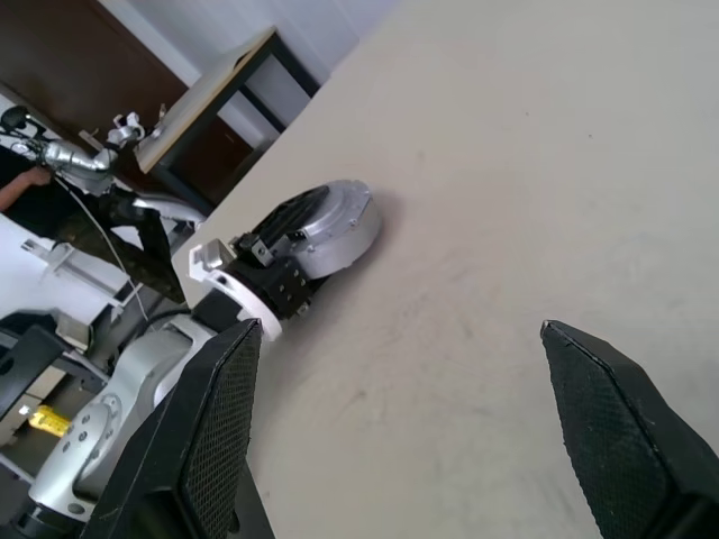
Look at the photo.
The distance between the lens and pixel [99, 483] is 24 cm.
The distance from the camera to pixel [694, 446] is 6 cm.
The z-distance from the camera to pixel [142, 457] is 6 cm.
The camera sees pixel [358, 370] at a depth of 26 cm.
Pixel [142, 457] and pixel [579, 377] sit about 8 cm from each other.
Along the camera's viewing axis, pixel [635, 423] is 7 cm out.
